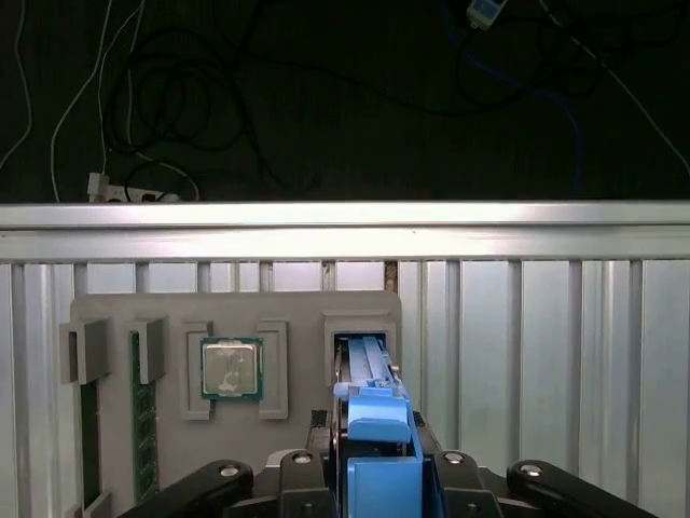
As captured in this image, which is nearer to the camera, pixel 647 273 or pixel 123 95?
pixel 647 273

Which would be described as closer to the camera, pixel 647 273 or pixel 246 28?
pixel 647 273

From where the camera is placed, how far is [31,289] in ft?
0.890

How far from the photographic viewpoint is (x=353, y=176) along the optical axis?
3.646 ft

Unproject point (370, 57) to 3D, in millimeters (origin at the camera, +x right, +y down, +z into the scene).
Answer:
(66, -537, 1101)

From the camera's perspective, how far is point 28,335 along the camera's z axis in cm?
27.2

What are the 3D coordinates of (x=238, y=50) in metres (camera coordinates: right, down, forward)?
(-0.276, -0.557, 1.099)

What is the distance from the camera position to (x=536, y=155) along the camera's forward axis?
3.666 ft

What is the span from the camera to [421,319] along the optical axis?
27.5 cm

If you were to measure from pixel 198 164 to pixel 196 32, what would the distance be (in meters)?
0.342

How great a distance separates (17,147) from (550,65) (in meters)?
1.416

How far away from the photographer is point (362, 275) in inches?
10.78

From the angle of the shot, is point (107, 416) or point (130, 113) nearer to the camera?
point (107, 416)

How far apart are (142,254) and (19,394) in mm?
122

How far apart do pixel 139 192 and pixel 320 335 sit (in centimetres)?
100.2

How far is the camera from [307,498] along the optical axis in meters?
0.091

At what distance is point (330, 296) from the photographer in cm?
26.6

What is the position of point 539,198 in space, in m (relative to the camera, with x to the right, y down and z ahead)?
(0.515, -0.177, 1.123)

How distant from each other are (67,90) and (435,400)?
1.270 metres

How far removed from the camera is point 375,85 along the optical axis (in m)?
1.104

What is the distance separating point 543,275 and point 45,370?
329 mm
